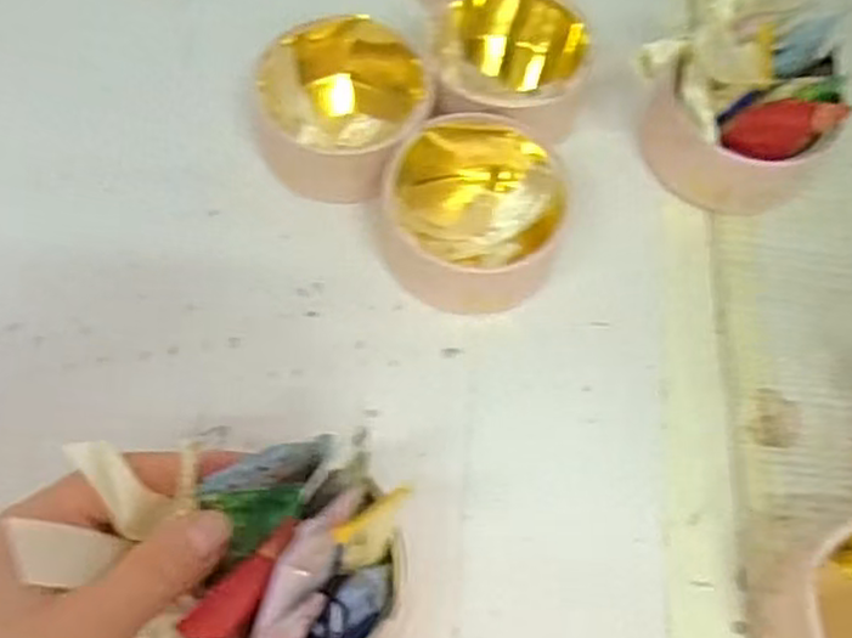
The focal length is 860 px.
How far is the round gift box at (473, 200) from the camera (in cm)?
40.0
